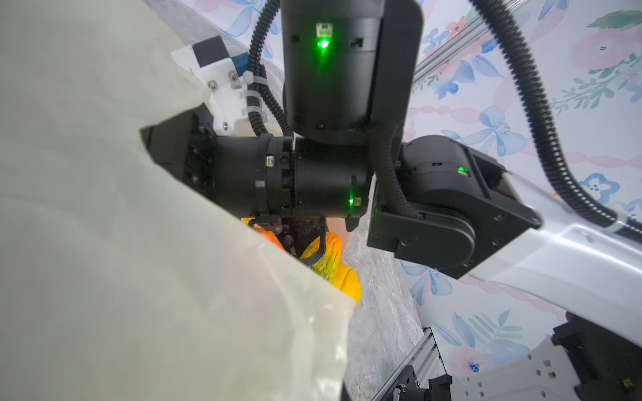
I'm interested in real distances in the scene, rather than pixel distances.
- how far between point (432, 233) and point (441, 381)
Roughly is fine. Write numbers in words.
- forty-one centimetres
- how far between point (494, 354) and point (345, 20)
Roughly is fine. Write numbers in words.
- eighty-one centimetres
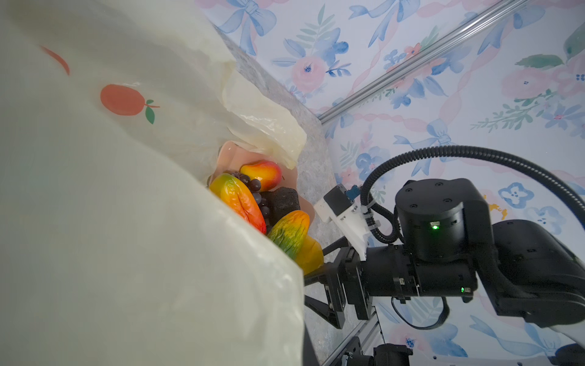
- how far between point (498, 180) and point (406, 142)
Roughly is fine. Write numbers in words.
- twenty-six centimetres
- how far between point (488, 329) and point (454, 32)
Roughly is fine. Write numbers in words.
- eighty-three centimetres
